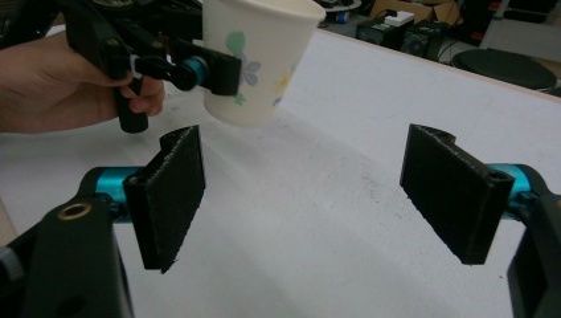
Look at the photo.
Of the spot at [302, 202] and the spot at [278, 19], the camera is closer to the spot at [278, 19].
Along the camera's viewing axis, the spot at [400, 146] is 27.4cm out.
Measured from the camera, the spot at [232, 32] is 15.5cm away.
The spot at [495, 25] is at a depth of 146.1cm.
